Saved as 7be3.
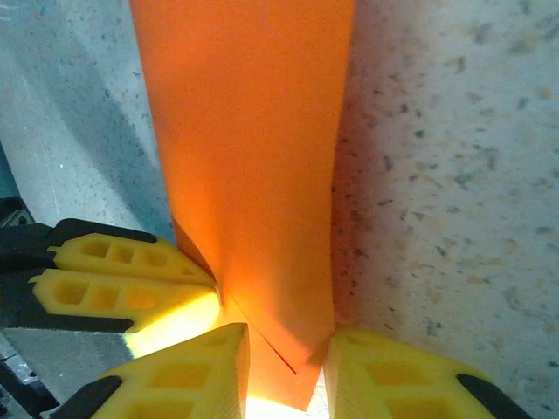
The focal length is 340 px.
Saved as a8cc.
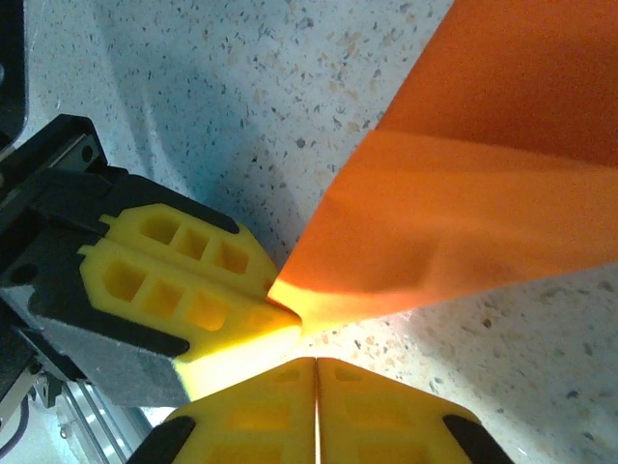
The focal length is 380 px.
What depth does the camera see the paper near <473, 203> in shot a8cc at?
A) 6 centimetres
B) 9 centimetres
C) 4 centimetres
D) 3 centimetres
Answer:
B
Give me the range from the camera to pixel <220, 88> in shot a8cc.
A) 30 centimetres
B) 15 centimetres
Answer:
B
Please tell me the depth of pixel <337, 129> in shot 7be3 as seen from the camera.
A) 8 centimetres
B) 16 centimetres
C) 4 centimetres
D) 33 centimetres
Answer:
A
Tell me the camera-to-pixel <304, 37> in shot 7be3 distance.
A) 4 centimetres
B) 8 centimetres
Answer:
B
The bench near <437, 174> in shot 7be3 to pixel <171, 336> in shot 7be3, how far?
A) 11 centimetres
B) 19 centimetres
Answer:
A
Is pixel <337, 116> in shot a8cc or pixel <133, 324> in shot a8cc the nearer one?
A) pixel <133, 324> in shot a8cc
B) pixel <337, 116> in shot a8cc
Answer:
A
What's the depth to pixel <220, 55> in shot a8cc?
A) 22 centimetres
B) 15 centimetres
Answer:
B
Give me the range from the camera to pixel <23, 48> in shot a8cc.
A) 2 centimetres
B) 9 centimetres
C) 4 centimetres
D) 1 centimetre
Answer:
B
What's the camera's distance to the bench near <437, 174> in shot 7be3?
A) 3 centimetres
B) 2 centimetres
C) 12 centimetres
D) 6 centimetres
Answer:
D
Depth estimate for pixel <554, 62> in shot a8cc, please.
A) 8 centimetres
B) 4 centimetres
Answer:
A
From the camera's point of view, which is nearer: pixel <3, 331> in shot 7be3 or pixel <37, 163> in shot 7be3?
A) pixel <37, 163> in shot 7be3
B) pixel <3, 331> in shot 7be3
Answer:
B
